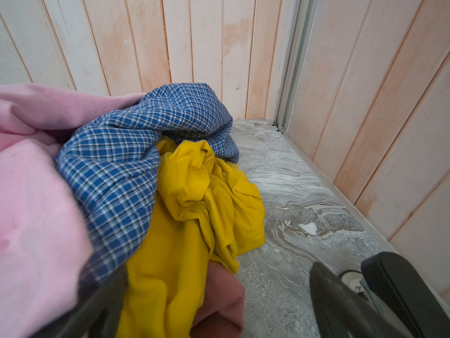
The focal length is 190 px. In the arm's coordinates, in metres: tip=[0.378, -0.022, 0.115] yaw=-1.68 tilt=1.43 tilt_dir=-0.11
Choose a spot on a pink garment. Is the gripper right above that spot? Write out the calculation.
Pink garment: pixel (219, 313)
Going straight down, the gripper lands at: (218, 334)
Gap right in the image ≈ 0.001 m
Gap up in the image ≈ 0.011 m
Image right, in the arm's axes = (cos(yaw), sin(yaw)) = (cos(-1.68), sin(-1.68)) = (-0.109, -0.994)
Image up, in the arm's axes = (-sin(yaw), cos(yaw)) = (0.994, -0.109)
Move = gap right × image right + gap up × image up = 0.001 × (-0.109, -0.994) + 0.011 × (0.994, -0.109) = (0.011, -0.002) m
Goal = tip + move = (0.378, -0.022) + (0.011, -0.002) = (0.389, -0.024) m
Length of the move = √(0.011² + (-0.002)²) = 0.011 m
Lined up (within 0.02 m)? 0.011 < 0.02, so yes
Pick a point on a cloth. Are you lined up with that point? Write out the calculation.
Cloth: pixel (109, 157)
Going straight down, the gripper lands at: (218, 334)
Gap right in the image ≈ -0.070 m
Gap up in the image ≈ 0.057 m
Image right, in the arm's axes = (cos(yaw), sin(yaw)) = (cos(-1.68), sin(-1.68)) = (-0.109, -0.994)
Image up, in the arm's axes = (-sin(yaw), cos(yaw)) = (0.994, -0.109)
Move = gap right × image right + gap up × image up = -0.070 × (-0.109, -0.994) + 0.057 × (0.994, -0.109) = (0.064, 0.063) m
Goal = tip + move = (0.378, -0.022) + (0.064, 0.063) = (0.442, 0.041) m
Length of the move = √(0.064² + 0.063²) = 0.090 m
Lined up (within 0.02 m)? 0.090 ≥ 0.02, so no
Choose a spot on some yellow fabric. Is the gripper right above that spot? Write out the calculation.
Yellow fabric: pixel (206, 224)
Going straight down, the gripper lands at: (218, 334)
Gap right in the image ≈ -0.009 m
Gap up in the image ≈ 0.056 m
Image right, in the arm's axes = (cos(yaw), sin(yaw)) = (cos(-1.68), sin(-1.68)) = (-0.109, -0.994)
Image up, in the arm's axes = (-sin(yaw), cos(yaw)) = (0.994, -0.109)
Move = gap right × image right + gap up × image up = -0.009 × (-0.109, -0.994) + 0.056 × (0.994, -0.109) = (0.057, 0.003) m
Goal = tip + move = (0.378, -0.022) + (0.057, 0.003) = (0.435, -0.019) m
Length of the move = √(0.057² + 0.003²) = 0.057 m
Lined up (within 0.02 m)? 0.057 ≥ 0.02, so no
